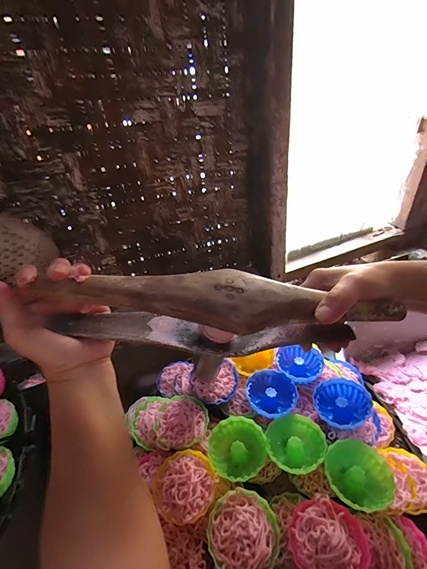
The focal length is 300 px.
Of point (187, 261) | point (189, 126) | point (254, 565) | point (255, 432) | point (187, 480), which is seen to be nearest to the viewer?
point (254, 565)

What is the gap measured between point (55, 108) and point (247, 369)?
501 mm

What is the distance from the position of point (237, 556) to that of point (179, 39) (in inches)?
26.54

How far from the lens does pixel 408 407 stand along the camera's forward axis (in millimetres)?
597

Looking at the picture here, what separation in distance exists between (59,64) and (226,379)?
519 millimetres

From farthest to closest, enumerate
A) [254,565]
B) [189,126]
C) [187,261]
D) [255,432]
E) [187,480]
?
[187,261] > [189,126] > [255,432] > [187,480] > [254,565]

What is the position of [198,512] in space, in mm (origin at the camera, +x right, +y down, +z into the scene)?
(-14, 205, 267)

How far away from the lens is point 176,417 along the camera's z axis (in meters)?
0.338

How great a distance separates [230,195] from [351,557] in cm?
60.6

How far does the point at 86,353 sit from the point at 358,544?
11.11 inches

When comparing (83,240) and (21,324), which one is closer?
(21,324)

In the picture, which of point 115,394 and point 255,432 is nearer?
point 115,394

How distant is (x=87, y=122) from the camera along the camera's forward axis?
50.4cm

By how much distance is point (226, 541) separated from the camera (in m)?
0.254

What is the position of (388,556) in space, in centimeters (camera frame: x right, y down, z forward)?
(14.9, 23.2, 25.4)

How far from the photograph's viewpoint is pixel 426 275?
0.289 metres

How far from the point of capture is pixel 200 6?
0.471 meters

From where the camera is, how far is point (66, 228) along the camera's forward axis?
0.583 m

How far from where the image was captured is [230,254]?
30.02 inches

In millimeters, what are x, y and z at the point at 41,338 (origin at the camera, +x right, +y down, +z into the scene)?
(-147, 47, 255)

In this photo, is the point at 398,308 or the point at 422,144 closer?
the point at 398,308

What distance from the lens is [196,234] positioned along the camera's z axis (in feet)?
2.303

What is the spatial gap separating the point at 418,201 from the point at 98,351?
3.069 feet
